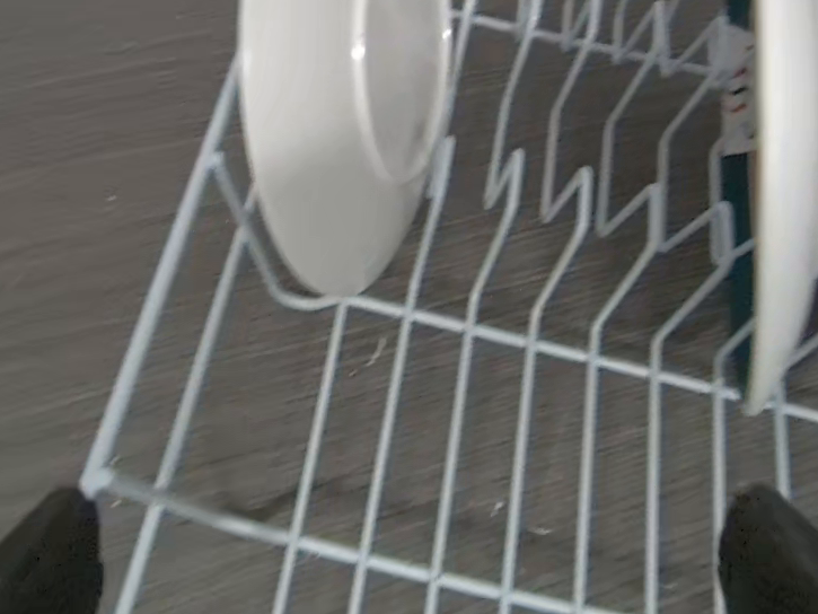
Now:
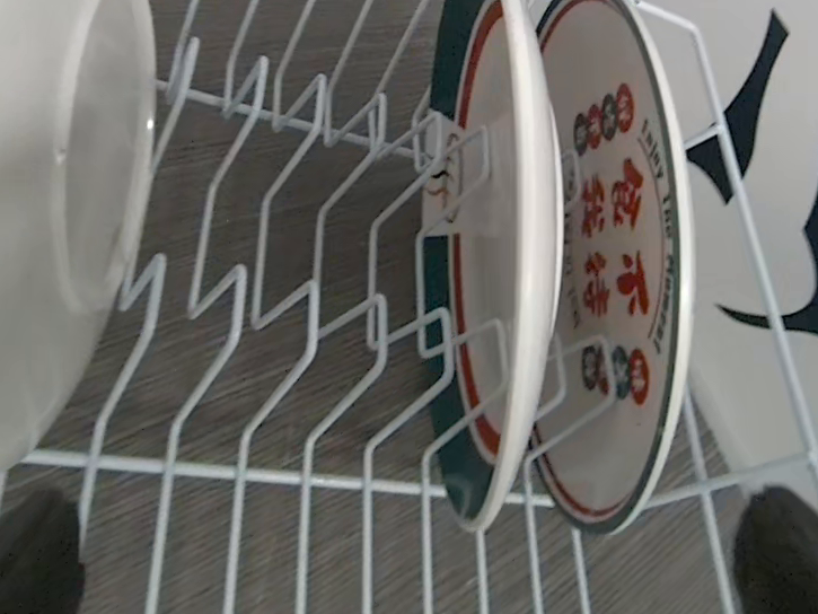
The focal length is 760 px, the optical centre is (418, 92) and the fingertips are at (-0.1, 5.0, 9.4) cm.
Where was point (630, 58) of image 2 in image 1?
out of view
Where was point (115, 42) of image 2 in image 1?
out of view
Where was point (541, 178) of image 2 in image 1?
[793, 62]
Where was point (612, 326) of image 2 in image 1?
out of view
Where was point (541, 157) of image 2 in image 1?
[795, 40]
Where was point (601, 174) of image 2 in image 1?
out of view
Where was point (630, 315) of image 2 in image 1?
out of view
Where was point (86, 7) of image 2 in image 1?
out of view
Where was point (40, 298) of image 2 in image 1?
[356, 166]
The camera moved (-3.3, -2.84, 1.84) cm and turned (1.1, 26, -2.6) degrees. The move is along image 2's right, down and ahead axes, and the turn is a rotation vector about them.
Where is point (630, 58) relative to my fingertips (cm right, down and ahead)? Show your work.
Same point in image 1: out of view, so can't triangulate
Estimated depth: about 28.1 cm
Right of the camera = (x - centre x) * depth / focal length = (630 - 418) * 28.1 / 760 = 7.8 cm
Down from the camera = (y - centre y) * depth / focal length = (58 - 92) * 28.1 / 760 = -1.3 cm
From the fingertips = (right, down, depth) - fingertips = (7.8, -1.3, 28.1) - (-0.1, 5.0, 9.4) = (7.9, -6.3, 18.7) cm
Would the fingertips close on that exact spot? no
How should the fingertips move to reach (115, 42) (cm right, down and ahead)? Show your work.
Same point in image 1: out of view, so can't triangulate
Estimated depth: about 22.7 cm
Right of the camera = (x - centre x) * depth / focal length = (115 - 418) * 22.7 / 760 = -9.1 cm
Down from the camera = (y - centre y) * depth / focal length = (42 - 92) * 22.7 / 760 = -1.5 cm
From the fingertips = (right, down, depth) - fingertips = (-9.1, -1.5, 22.7) - (-0.1, 5.0, 9.4) = (-9.0, -6.5, 13.3) cm
Would the fingertips close on that exact spot? no
